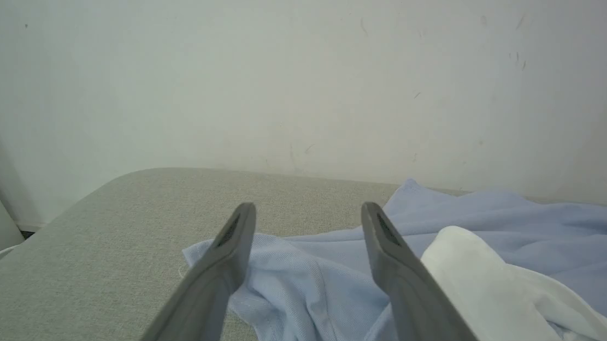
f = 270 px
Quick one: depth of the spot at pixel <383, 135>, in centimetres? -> around 54.5 centimetres
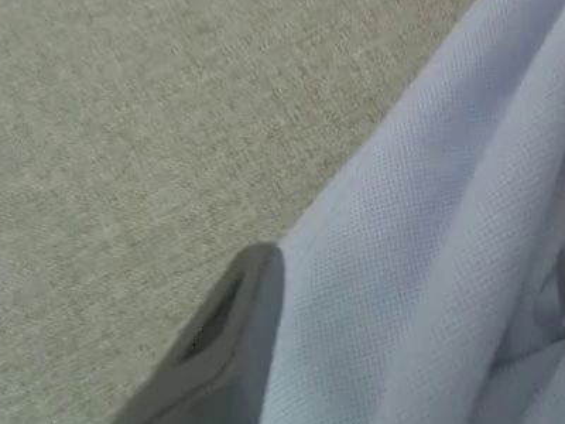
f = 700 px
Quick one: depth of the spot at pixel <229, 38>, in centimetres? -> around 17.5 centimetres
